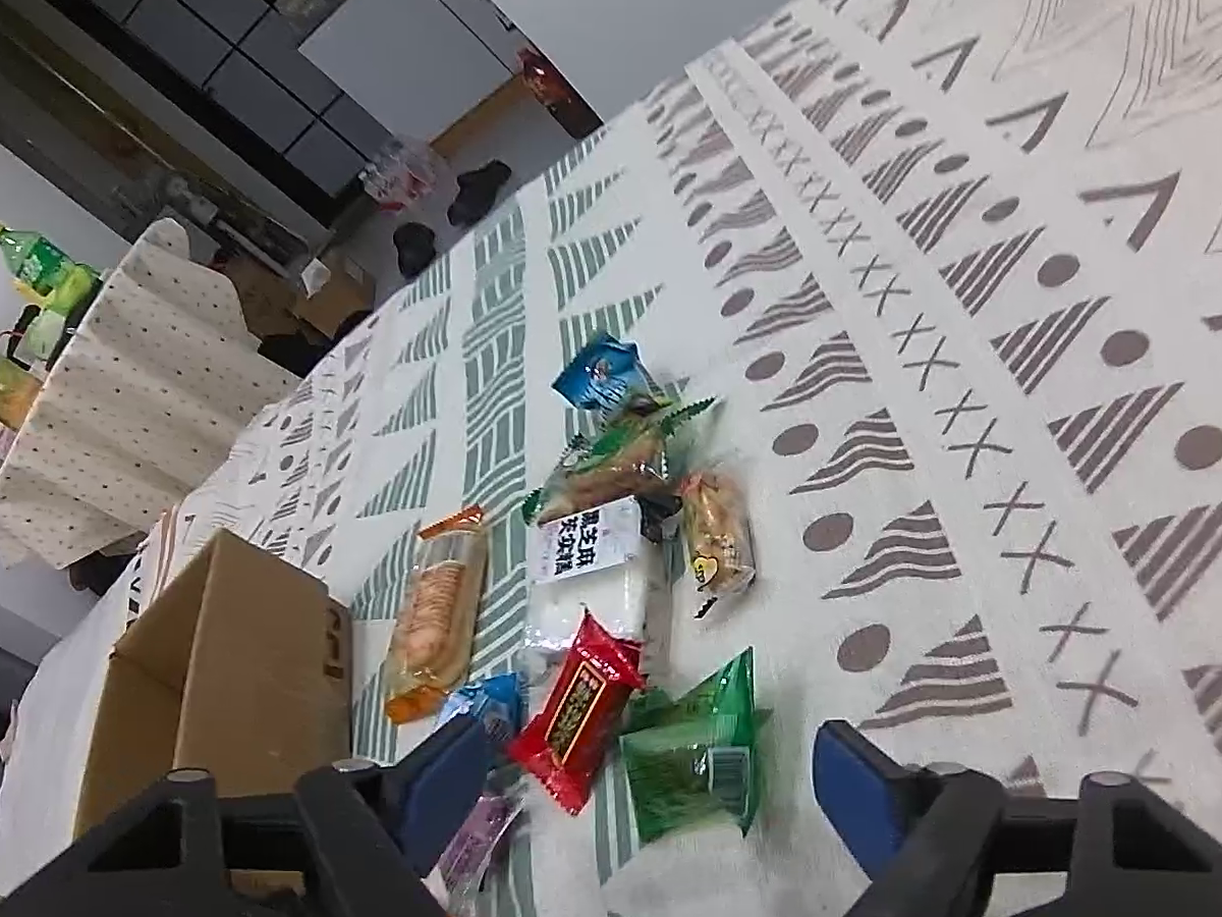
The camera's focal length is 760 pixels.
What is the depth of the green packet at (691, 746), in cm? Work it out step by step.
Actual size ≈ 4.1 cm
Endpoints: (621, 754), (757, 740)
Size in pixels = sqrt((757 - 621)^2 + (754 - 740)^2) = 137 px
Distance = focal length * actual size / size in pixels = 760 * 4.1 / 137 = 22.7 cm
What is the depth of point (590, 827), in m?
0.248
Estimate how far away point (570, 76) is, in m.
1.302
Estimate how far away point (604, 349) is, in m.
0.335
